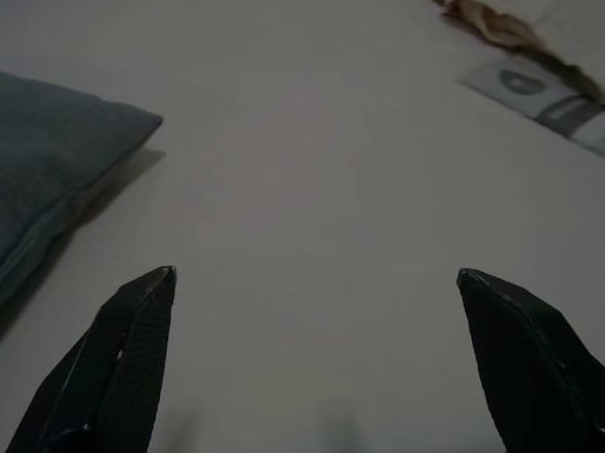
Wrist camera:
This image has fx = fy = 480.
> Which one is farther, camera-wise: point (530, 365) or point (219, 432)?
point (219, 432)
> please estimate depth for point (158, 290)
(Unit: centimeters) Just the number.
9.9
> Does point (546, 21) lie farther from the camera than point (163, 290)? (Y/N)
Y
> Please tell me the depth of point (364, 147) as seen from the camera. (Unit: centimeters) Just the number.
41.4
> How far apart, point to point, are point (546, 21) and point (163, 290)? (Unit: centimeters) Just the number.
56.2
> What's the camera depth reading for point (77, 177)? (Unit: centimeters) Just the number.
29.1
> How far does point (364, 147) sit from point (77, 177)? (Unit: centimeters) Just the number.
23.3
